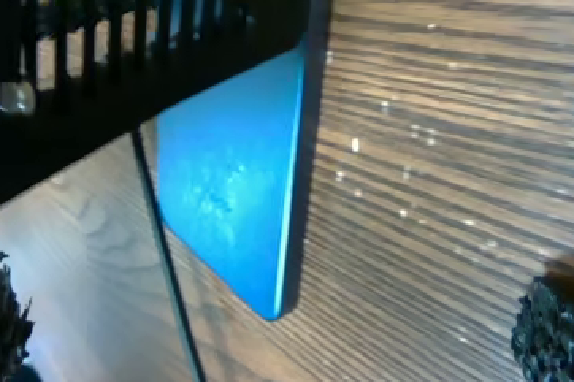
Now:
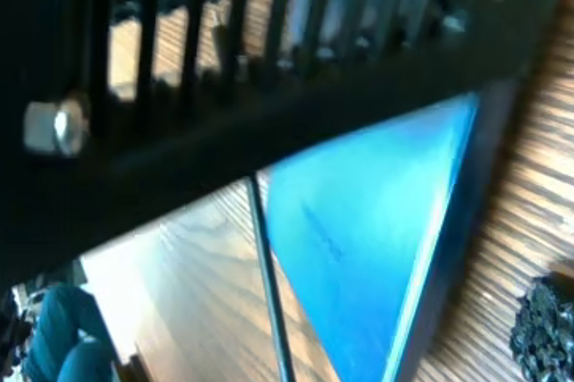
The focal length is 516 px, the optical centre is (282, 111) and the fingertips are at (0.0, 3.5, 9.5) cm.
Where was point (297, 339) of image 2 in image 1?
[198, 324]
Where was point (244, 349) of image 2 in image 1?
[161, 348]
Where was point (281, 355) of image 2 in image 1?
[185, 340]
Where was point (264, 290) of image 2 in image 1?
[166, 287]
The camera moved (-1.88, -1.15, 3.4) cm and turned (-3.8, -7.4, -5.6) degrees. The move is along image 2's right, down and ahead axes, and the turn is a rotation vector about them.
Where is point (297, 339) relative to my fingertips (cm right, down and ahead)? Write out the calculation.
In image 1: (198, 324)
Lens distortion: small
Corrected for the turn = (198, 324) rotated by (3.8, 7.4, 5.6) degrees = (249, 277)
Shift in y = 277 − 339 = -62 px
Pixels from centre = 277 − 111 = 166 px
Depth = (focal length × move down − pixels from centre × move ahead) ÷ shift = (516 × (-1.15) − 166 × 3.4) ÷ (-62) = (-593.4 − 564.4) ÷ (-62) = -1157.8 ÷ (-62) = 18.7 cm
Right of the camera = (x − centre x) × depth ÷ focal length = (297 − 282) × 18.7 ÷ 516 = 0.5 cm
Down from the camera = (y − centre y) × depth ÷ focal length = (339 − 111) × 18.7 ÷ 516 = 8.3 cm
Offset = (right, down, depth) − fingertips = (0.5, 8.3, 18.7) − (0.0, 3.5, 9.5) = (0.5, 4.8, 9.2) cm
Is that point where the fingertips would close? no
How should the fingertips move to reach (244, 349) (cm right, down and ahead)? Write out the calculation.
In image 1: (161, 348)
Lens distortion: small
Corrected for the turn = (161, 348) rotated by (3.8, 7.4, 5.6) degrees = (212, 294)
Shift in y = 294 − 349 = -55 px
Pixels from centre = 294 − 111 = 183 px
Depth = (focal length × move down − pixels from centre × move ahead) ÷ shift = (516 × (-1.15) − 183 × 3.4) ÷ (-55) = (-593.4 − 622.2) ÷ (-55) = -1215.6 ÷ (-55) = 22.1 cm
Right of the camera = (x − centre x) × depth ÷ focal length = (244 − 282) × 22.1 ÷ 516 = -1.6 cm
Down from the camera = (y − centre y) × depth ÷ focal length = (349 − 111) × 22.1 ÷ 516 = 10.2 cm
Offset = (right, down, depth) − fingertips = (-1.6, 10.2, 22.1) − (0.0, 3.5, 9.5) = (-1.6, 6.7, 12.6) cm
Is that point where the fingertips would close? no
